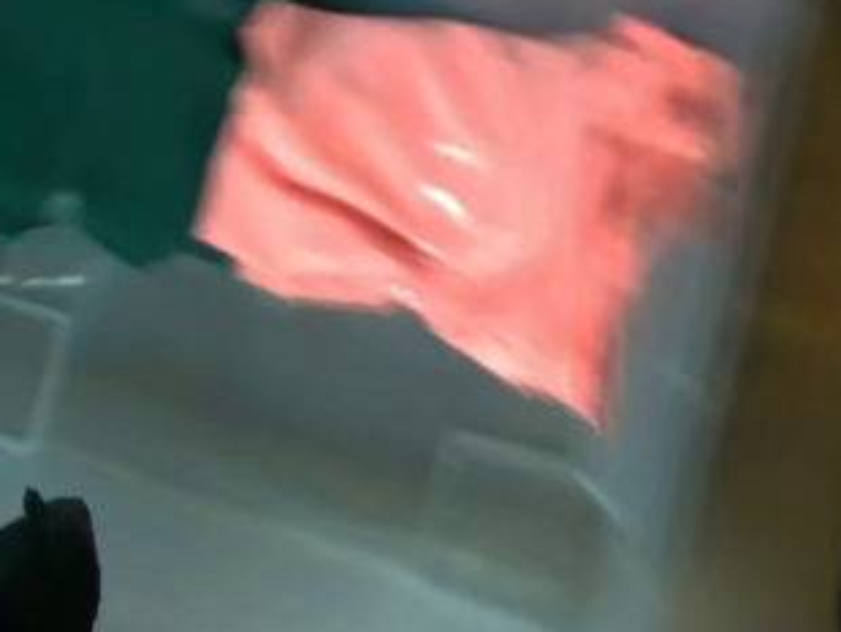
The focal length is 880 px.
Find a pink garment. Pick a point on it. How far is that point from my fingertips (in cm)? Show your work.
Where the fingertips would meet: at (467, 574), depth ≈ 9.5 cm
Pink garment: at (462, 164), depth ≈ 33.2 cm
Forward = object depth - fingertip depth = 33.2 - 9.5 = 23.7 cm
Right of the fingertips ≈ -0.2 cm
Down from the fingertips ≈ -6.8 cm
Total distance = √(forward² + right² + down²) = √(23.7² + (-0.2)² + (-6.8)²) = 24.7 cm
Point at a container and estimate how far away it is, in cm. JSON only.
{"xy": [389, 543], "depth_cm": 38.0}
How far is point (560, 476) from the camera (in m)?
0.365
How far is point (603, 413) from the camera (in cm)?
33.8
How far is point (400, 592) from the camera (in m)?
0.377
